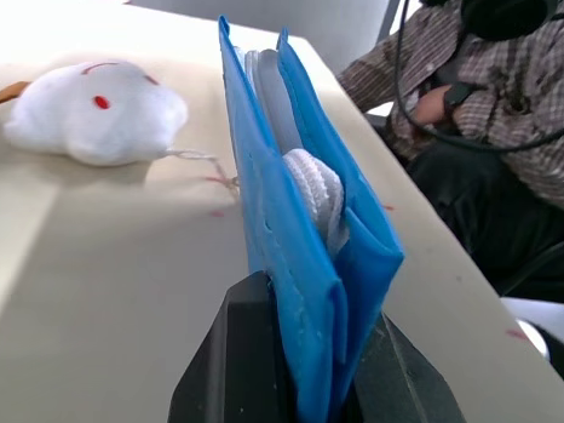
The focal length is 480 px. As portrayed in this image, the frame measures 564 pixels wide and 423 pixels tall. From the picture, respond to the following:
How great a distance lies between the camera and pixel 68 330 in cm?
13.4

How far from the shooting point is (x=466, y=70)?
2.986 feet

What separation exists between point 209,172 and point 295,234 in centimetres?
18.6

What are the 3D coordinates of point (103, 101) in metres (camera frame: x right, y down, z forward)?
(-0.080, -0.049, 0.207)

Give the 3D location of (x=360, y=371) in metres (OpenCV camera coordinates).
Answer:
(0.011, 0.022, 0.064)

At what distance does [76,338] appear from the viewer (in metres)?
0.132

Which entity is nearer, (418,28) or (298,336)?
(298,336)

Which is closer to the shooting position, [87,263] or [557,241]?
[87,263]

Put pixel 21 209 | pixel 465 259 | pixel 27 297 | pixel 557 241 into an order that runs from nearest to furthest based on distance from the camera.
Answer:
pixel 27 297, pixel 21 209, pixel 465 259, pixel 557 241

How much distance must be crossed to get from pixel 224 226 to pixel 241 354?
143 millimetres

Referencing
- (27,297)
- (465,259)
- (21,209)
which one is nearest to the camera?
(27,297)

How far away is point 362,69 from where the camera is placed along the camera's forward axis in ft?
3.673

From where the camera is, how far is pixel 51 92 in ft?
0.672

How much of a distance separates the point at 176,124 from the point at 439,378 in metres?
0.193

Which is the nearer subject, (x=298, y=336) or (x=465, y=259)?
(x=298, y=336)

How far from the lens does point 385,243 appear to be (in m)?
0.064

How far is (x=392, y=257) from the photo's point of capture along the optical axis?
61 millimetres

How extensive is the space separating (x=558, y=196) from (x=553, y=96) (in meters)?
0.161

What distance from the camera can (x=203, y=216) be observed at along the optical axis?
0.690 ft

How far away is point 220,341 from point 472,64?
950 mm

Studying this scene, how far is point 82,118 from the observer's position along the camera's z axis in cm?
20.3

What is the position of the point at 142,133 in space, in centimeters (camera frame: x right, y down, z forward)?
(-6.4, -3.6, 21.5)
